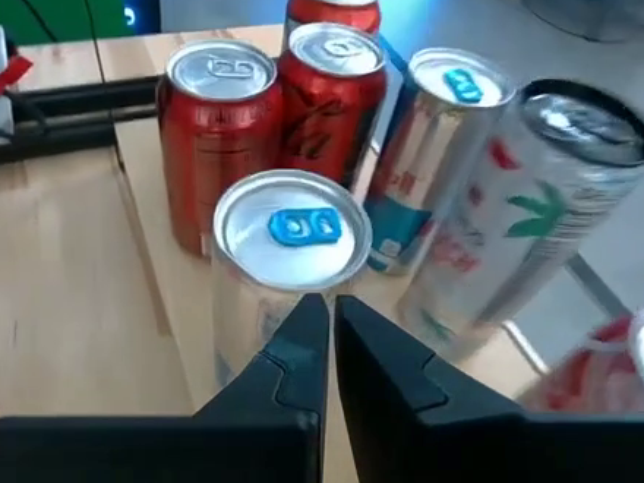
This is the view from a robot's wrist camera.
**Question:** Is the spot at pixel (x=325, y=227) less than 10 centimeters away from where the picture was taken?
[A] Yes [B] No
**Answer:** B

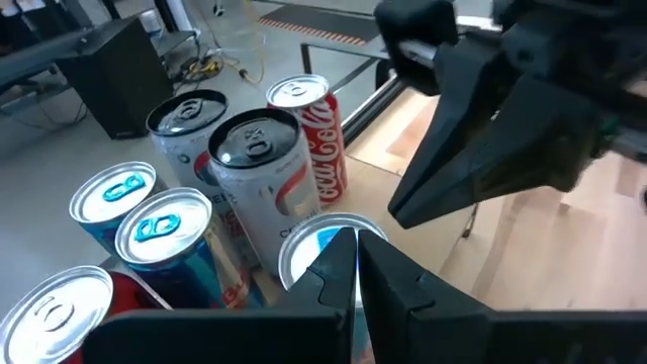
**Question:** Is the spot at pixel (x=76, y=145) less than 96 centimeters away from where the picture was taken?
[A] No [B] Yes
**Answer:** A

